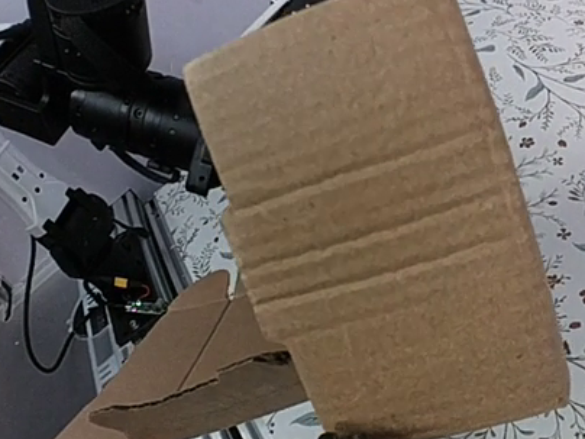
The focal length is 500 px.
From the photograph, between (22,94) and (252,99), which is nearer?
(252,99)

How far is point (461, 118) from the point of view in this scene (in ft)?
0.257

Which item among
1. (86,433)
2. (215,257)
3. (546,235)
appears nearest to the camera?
(86,433)

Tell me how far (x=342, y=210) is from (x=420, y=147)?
0.056 ft

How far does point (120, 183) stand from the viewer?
0.794m

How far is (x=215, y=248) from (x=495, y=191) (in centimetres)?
53.8

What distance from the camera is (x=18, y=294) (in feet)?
2.485

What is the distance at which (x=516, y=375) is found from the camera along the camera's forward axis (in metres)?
0.083

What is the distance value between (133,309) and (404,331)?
535mm

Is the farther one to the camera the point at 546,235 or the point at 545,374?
the point at 546,235

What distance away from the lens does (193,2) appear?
0.691m

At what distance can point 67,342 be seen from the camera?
1.960 feet

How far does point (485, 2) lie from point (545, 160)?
1.270 feet

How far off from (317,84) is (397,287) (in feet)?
0.121

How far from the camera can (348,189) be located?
0.270ft

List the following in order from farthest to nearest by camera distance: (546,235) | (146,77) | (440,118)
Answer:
(546,235) → (146,77) → (440,118)

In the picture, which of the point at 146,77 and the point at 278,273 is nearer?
the point at 278,273

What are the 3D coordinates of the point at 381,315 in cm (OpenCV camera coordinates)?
(1.5, 1.7, 8.5)

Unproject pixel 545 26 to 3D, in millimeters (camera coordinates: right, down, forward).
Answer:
(352, -270, 593)

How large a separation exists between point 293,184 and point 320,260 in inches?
0.54

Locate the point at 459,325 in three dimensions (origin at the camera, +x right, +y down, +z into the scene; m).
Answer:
(0.029, 0.019, 0.083)

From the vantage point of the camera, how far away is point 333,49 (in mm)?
78

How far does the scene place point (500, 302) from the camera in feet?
0.267
